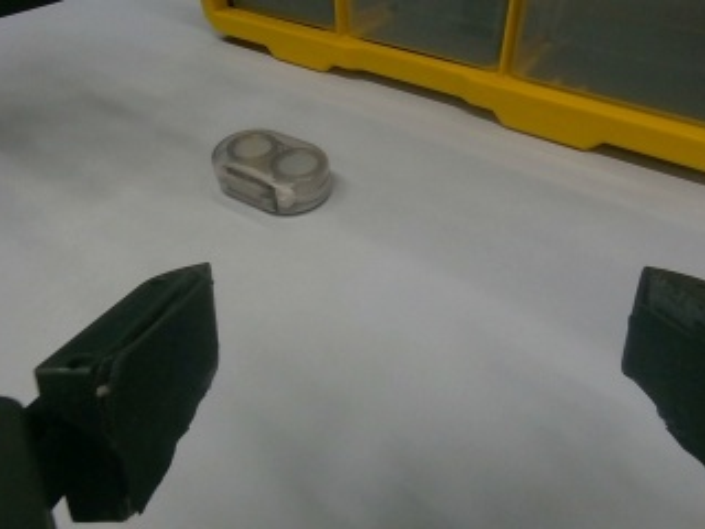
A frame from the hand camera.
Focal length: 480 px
I'd like the distance from the camera to the case located at (x=272, y=168). Report lengths in centimetres.
Answer:
around 23.6 centimetres
Find the depth of the organizer located at (x=569, y=113). Report lengths in centimetres.
Answer:
around 25.3 centimetres
Which lies at a shorter distance from the camera: point (x=360, y=128) or point (x=510, y=236)?
Answer:
point (x=510, y=236)
Tell me how far it is between point (x=358, y=104) and the organizer located at (x=569, y=113). Report lengths in centimetres.
Answer:
around 13.1 centimetres
Please report the distance between the lens and point (x=267, y=446). Report lengths in centimetres.
Answer:
around 15.5 centimetres
What's the depth to point (x=358, y=104)? Report lengths in centimetres.
Answer:
around 31.3 centimetres
In three-dimensional space, how far apart are the case located at (x=272, y=168) and point (x=360, y=128)? Report lengths in centimetres.
Answer:
around 8.0 centimetres
Of point (x=494, y=468) and point (x=305, y=25), which lies nearer to the camera?
Answer:
point (x=494, y=468)
